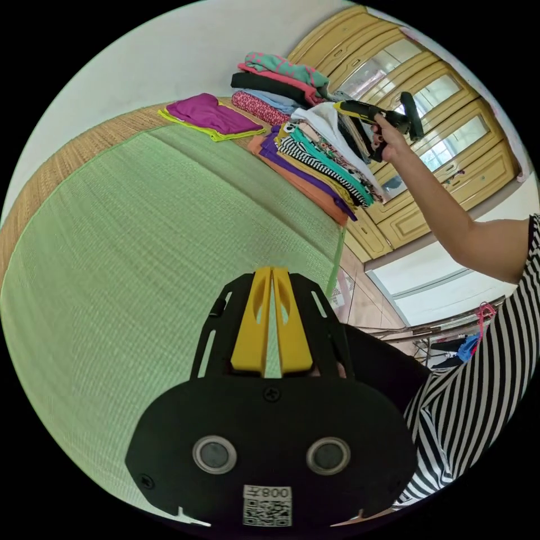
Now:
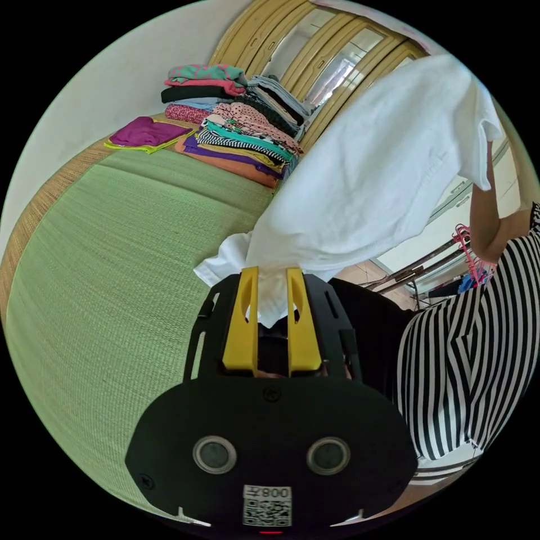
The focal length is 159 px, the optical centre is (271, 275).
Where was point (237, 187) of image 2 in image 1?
[312, 218]
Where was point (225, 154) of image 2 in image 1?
[306, 174]
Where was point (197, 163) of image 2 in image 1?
[271, 173]
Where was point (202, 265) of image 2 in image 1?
hidden
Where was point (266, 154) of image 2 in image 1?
[348, 191]
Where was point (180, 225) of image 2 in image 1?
[257, 258]
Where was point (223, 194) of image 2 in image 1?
[300, 224]
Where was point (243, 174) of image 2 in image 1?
[319, 204]
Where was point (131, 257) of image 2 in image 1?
[191, 290]
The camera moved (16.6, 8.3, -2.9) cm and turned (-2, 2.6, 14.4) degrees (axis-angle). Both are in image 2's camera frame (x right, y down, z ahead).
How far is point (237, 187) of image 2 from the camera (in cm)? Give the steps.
Same point in image 1: (312, 218)
Lens distortion: too large to triangulate
Depth ≈ 46.9 cm
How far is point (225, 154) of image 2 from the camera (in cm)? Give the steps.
Same point in image 1: (306, 174)
Lens distortion: too large to triangulate
Depth ≈ 44.0 cm
